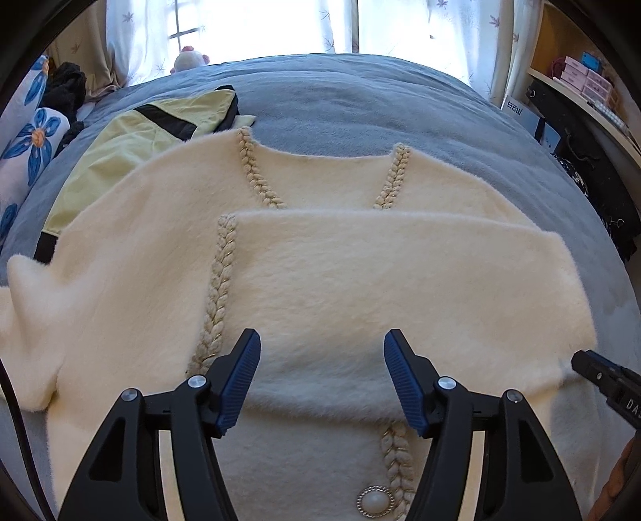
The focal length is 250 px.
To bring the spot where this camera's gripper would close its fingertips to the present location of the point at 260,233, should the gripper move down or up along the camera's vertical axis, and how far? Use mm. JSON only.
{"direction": "up", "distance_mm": 64}

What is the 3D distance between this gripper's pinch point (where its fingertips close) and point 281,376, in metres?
0.033

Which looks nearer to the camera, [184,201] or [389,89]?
[184,201]

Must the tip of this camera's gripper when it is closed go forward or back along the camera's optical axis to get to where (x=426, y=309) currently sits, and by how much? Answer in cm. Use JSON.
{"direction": "forward", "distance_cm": 2.7}

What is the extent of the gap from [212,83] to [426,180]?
0.572m

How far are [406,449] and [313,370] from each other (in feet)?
0.242

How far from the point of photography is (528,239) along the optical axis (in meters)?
0.201

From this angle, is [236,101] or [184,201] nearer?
[184,201]

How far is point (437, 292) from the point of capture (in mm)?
166

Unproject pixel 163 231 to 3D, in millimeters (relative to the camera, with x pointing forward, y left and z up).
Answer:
(170, 126, 33)

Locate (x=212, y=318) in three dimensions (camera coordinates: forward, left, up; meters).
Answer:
(0.143, 0.067, -0.029)

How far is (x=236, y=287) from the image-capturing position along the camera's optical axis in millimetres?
159

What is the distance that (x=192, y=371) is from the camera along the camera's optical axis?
12.0 centimetres

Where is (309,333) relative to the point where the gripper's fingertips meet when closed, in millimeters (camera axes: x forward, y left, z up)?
(16, 5, -2)

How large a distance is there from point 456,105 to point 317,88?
34.7 cm

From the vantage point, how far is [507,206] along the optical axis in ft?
0.772

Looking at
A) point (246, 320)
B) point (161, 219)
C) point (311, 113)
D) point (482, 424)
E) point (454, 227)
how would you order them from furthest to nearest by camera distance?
point (311, 113) → point (454, 227) → point (161, 219) → point (246, 320) → point (482, 424)

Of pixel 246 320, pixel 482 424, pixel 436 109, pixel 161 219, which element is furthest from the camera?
pixel 436 109

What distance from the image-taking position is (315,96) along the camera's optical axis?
366 mm

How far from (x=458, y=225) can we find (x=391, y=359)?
162 millimetres

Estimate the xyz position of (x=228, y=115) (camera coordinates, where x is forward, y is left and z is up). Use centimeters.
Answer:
(26.0, 11.7, 20.5)

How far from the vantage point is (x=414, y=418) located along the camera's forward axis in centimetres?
7.0

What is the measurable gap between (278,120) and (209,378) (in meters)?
0.357

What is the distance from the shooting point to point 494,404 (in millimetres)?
62

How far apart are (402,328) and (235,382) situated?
109 millimetres

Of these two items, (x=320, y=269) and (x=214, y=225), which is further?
(x=214, y=225)

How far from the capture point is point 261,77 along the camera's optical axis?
430 millimetres
